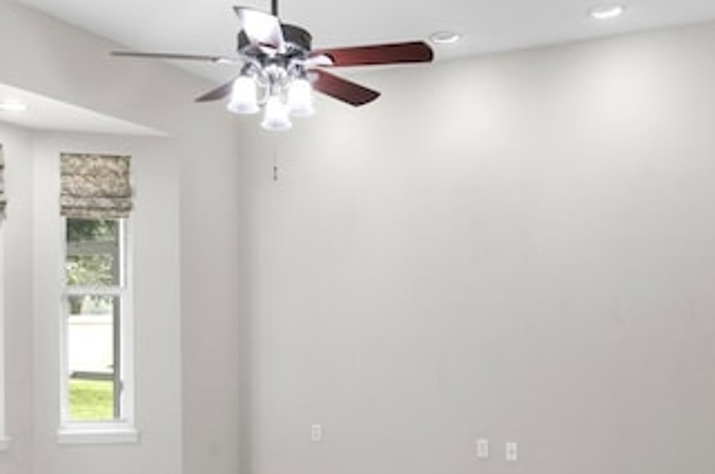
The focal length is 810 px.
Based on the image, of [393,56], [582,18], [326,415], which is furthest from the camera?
[326,415]

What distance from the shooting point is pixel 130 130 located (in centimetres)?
536

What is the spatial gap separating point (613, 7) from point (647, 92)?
608 mm

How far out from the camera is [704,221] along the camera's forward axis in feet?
15.6

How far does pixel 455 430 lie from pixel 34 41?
3470mm

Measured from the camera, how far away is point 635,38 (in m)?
5.04

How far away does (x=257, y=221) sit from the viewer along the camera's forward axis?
19.9 ft

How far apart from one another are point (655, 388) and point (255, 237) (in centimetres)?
297

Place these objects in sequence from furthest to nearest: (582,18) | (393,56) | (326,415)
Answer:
(326,415), (582,18), (393,56)

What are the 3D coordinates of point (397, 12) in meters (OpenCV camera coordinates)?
(0.21, -1.22, 4.65)

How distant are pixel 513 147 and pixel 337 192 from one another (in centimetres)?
126

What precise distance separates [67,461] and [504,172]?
11.2ft

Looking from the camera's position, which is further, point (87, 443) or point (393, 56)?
point (87, 443)

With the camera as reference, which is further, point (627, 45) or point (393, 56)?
point (627, 45)

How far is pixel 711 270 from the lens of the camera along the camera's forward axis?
4723 millimetres

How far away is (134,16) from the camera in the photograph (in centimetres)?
467

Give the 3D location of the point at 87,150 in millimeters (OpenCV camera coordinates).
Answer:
(-1795, -569, 5363)

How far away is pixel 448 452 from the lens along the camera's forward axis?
208 inches

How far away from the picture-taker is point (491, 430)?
203 inches

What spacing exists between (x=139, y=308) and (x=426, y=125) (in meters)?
2.29

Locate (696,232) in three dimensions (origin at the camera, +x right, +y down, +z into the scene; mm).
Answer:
(1927, -9, 4775)

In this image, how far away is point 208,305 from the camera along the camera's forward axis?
5773 millimetres
